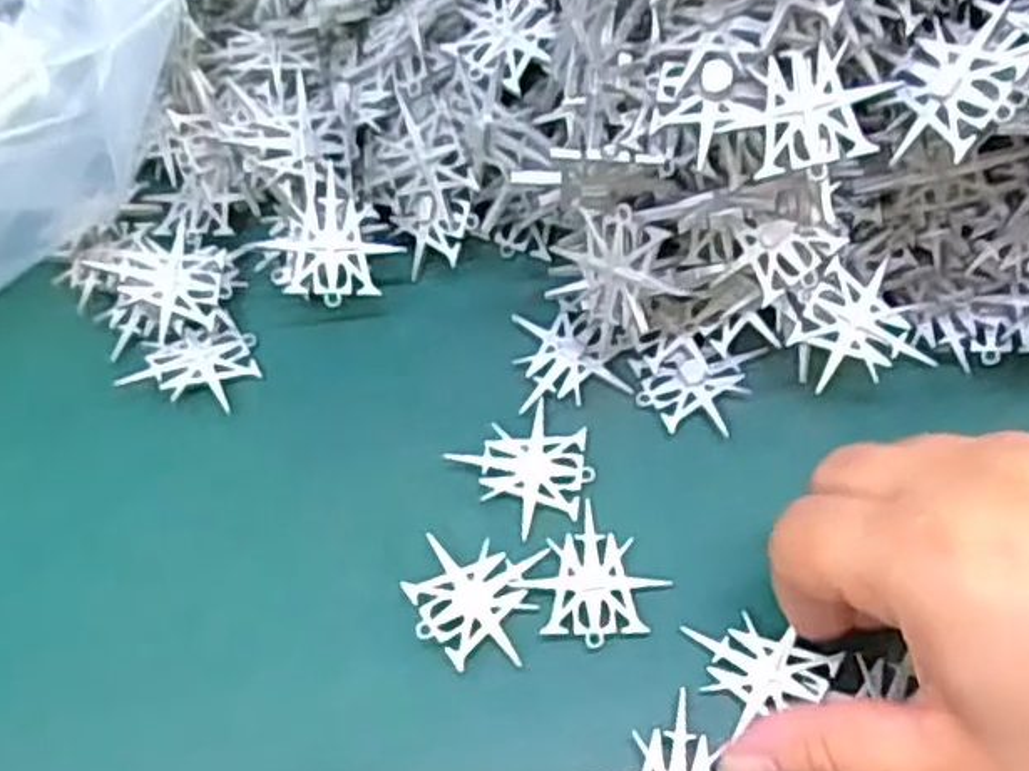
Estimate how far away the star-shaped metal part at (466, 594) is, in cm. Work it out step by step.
Edge pixels: (426, 534), (521, 665)
Real size ≈ 4.3 cm
Size in the image = √((521 - 426)² + (665 - 534)²) = 162 px
Focal length ≈ 1010 px
Distance from the camera = focal length · real size / size in the image = 1010 · 4.3 / 162 = 26.8 cm
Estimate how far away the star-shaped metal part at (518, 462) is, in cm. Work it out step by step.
Edge pixels: (491, 425), (578, 519)
Real size ≈ 3.6 cm
Size in the image = √((578 - 491)² + (519 - 425)²) = 128 px
Distance from the camera = focal length · real size / size in the image = 1010 · 3.6 / 128 = 28.4 cm
